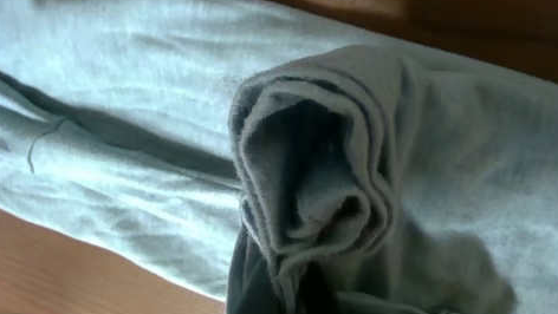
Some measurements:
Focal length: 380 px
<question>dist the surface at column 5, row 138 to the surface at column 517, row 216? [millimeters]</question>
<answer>224 millimeters</answer>
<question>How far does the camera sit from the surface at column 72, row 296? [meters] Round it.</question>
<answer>0.26 meters</answer>
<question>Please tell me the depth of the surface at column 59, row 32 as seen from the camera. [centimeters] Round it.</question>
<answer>15 centimeters</answer>
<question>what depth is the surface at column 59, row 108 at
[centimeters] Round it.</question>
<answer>18 centimeters</answer>
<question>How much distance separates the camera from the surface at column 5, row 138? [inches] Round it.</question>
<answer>7 inches</answer>
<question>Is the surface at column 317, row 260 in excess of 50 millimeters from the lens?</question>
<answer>yes</answer>
